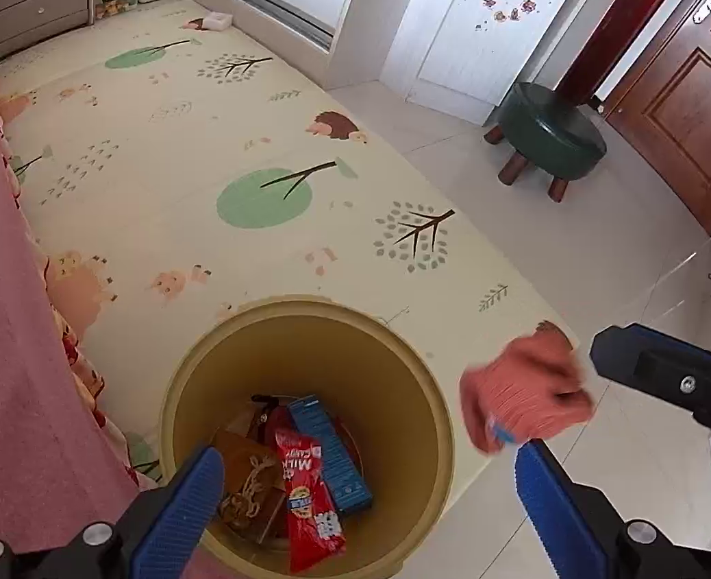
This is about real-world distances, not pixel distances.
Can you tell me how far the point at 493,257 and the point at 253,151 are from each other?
60.9 centimetres

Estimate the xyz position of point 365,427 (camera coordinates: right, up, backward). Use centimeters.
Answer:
(1.3, -18.9, -56.2)

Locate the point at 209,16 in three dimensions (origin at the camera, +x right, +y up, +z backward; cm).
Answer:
(-52.9, 100.6, -123.8)

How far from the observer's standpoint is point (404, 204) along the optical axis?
3.158 feet

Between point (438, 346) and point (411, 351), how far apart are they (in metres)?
0.361

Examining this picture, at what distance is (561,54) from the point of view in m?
1.172

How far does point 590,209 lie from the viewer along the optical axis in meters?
1.286

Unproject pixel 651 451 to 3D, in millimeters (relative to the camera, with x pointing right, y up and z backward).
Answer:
(758, -392, -825)

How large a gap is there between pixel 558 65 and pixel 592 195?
19.57 inches

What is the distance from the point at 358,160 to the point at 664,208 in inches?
62.21

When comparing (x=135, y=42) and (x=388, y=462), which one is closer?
(x=388, y=462)

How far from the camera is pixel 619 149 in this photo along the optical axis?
1.738 m

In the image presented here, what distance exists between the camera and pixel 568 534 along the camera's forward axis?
2.84 inches

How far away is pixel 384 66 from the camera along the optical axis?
1.231 meters

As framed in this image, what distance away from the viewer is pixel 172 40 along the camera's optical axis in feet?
3.743

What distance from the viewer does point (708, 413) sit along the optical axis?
9.4cm

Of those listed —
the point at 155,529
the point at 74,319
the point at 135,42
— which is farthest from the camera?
the point at 135,42

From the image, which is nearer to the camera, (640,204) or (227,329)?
(227,329)

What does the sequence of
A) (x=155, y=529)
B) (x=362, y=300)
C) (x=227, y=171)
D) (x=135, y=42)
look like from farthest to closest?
(x=135, y=42) > (x=227, y=171) > (x=362, y=300) > (x=155, y=529)

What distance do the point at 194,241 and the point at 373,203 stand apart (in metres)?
0.399

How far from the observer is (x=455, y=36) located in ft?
3.436

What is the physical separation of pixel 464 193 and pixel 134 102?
2.997 feet

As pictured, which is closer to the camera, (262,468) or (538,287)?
(262,468)
